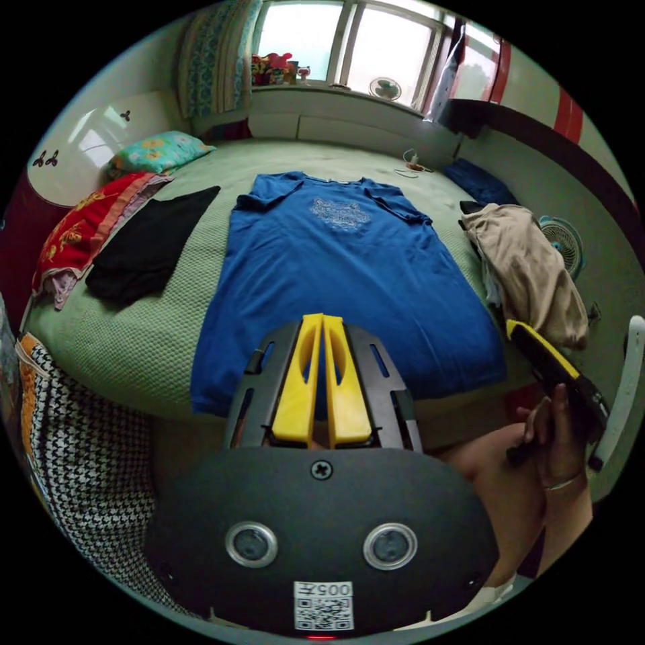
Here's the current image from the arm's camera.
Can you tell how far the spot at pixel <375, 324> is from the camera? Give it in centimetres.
about 34.8 cm
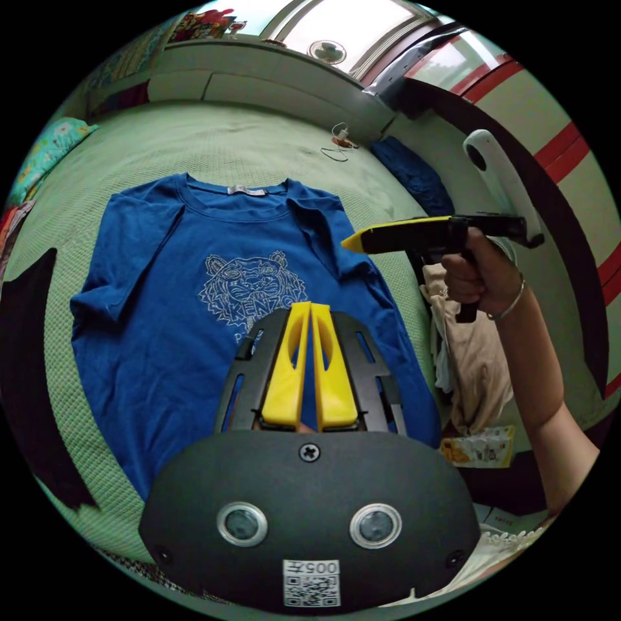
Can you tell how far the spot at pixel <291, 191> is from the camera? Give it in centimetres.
about 42.2 cm
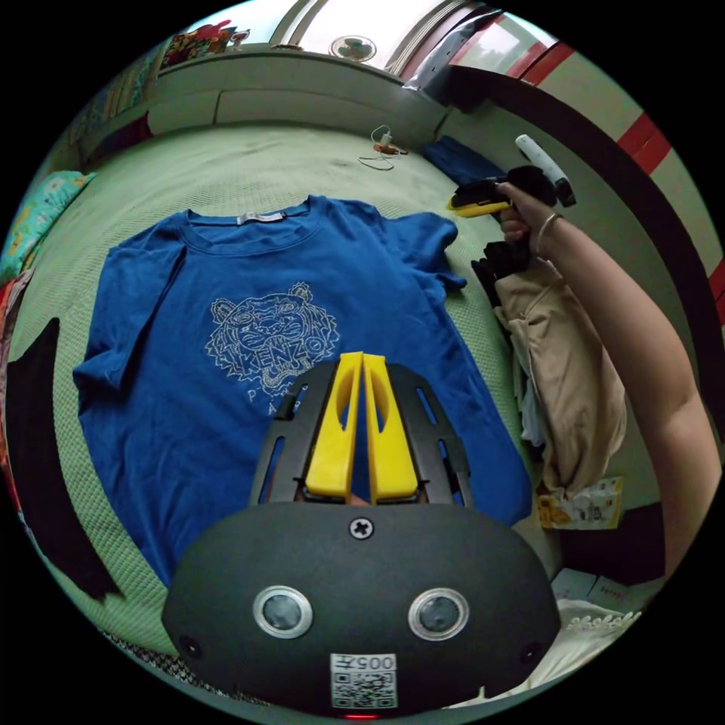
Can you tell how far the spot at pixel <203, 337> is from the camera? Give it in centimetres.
about 23.8 cm
